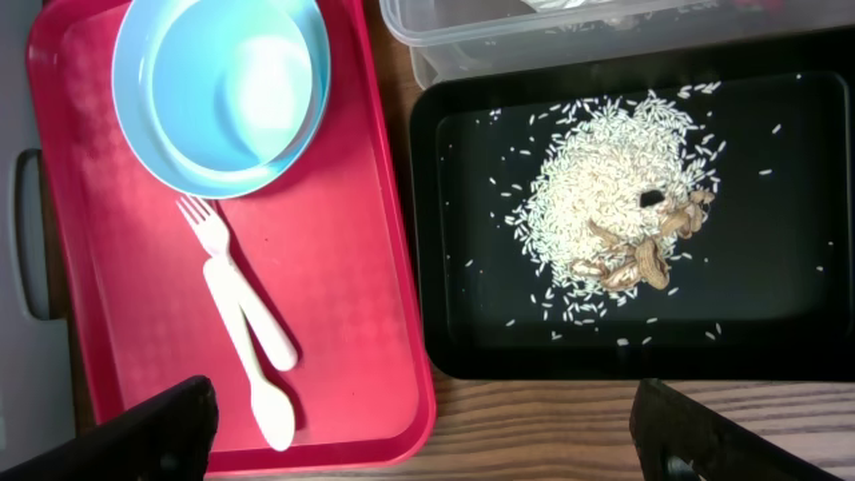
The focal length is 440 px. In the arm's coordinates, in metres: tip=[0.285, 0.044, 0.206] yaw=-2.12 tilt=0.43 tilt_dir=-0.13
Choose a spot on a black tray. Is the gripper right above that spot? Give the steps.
Black tray: pixel (776, 233)
Spot straight below the gripper: (481, 279)
Gap right in the image ≈ 0.180 m
Gap up in the image ≈ 0.033 m
Image right, in the arm's axes = (cos(yaw), sin(yaw)) = (cos(-2.12), sin(-2.12)) = (-0.522, -0.853)
Image up, in the arm's axes = (-sin(yaw), cos(yaw)) = (0.853, -0.522)
Move = gap right * image right + gap up * image up = 0.180 * (-0.522, -0.853) + 0.033 * (0.853, -0.522) = (-0.066, -0.171) m
Goal = tip + move = (0.285, 0.044) + (-0.066, -0.171) = (0.219, -0.127) m
Length of the move = sqrt((-0.066)^2 + (-0.171)^2) = 0.183 m
Lined up (within 0.02 m)? 0.183 >= 0.02, so no
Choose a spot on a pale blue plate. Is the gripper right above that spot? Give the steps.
Pale blue plate: pixel (185, 106)
Spot straight below the gripper: (481, 279)
Gap right in the image ≈ -0.224 m
Gap up in the image ≈ 0.128 m
Image right, in the arm's axes = (cos(yaw), sin(yaw)) = (cos(-2.12), sin(-2.12)) = (-0.522, -0.853)
Image up, in the arm's axes = (-sin(yaw), cos(yaw)) = (0.853, -0.522)
Move = gap right * image right + gap up * image up = -0.224 * (-0.522, -0.853) + 0.128 * (0.853, -0.522) = (0.226, 0.124) m
Goal = tip + move = (0.285, 0.044) + (0.226, 0.124) = (0.511, 0.168) m
Length of the move = sqrt(0.226^2 + 0.124^2) = 0.258 m
Lined up (within 0.02 m)? 0.258 >= 0.02, so no
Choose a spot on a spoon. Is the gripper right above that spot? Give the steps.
Spoon: pixel (271, 402)
Spot straight below the gripper: (481, 279)
Gap right in the image ≈ -0.159 m
Gap up in the image ≈ -0.100 m
Image right, in the arm's axes = (cos(yaw), sin(yaw)) = (cos(-2.12), sin(-2.12)) = (-0.522, -0.853)
Image up, in the arm's axes = (-sin(yaw), cos(yaw)) = (0.853, -0.522)
Move = gap right * image right + gap up * image up = -0.159 * (-0.522, -0.853) + (-0.100) * (0.853, -0.522) = (-0.002, 0.188) m
Goal = tip + move = (0.285, 0.044) + (-0.002, 0.188) = (0.283, 0.232) m
Length of the move = sqrt((-0.002)^2 + 0.188^2) = 0.188 m
Lined up (within 0.02 m)? 0.188 >= 0.02, so no
